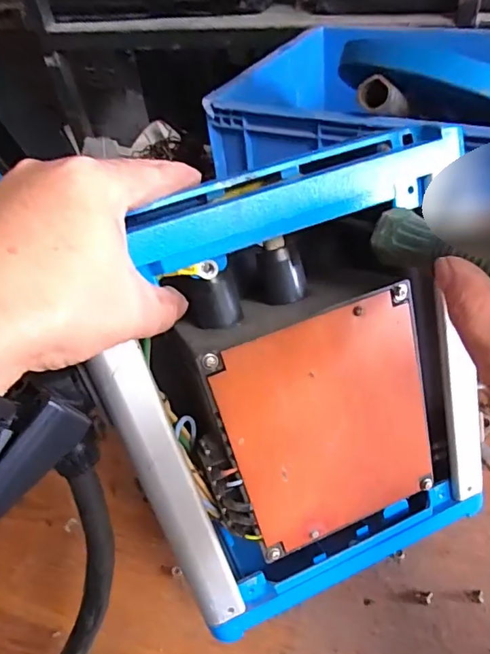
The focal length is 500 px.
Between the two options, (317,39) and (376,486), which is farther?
(317,39)

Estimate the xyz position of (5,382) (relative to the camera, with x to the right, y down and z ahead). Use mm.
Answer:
(-84, 22, 185)

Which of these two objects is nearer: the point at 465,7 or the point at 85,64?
the point at 465,7

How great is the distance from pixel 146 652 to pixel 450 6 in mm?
889

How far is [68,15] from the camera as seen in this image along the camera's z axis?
1008 millimetres

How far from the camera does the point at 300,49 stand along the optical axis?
2.568ft

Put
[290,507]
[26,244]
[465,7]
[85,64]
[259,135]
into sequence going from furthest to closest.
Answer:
[85,64]
[465,7]
[259,135]
[290,507]
[26,244]

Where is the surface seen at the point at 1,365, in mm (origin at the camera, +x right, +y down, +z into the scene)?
(-83, 15, 180)

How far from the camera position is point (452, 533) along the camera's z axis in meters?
0.386

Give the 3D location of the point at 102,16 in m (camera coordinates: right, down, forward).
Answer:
(-0.238, -0.517, 0.999)

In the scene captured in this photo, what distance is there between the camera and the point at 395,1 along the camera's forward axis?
0.831 metres

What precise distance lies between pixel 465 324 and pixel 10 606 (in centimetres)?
41.0

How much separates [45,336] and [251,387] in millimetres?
123

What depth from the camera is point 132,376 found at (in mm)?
248

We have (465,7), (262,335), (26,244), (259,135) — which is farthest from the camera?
(465,7)

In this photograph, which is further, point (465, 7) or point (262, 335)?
point (465, 7)

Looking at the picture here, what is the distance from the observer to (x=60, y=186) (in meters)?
0.203

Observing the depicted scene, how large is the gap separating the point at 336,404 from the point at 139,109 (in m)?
1.466

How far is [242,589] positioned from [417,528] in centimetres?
13.3

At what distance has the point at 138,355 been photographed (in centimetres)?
24.9

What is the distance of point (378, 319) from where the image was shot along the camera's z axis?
293mm

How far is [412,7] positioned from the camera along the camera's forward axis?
2.680 ft

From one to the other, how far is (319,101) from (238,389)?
2.355 ft
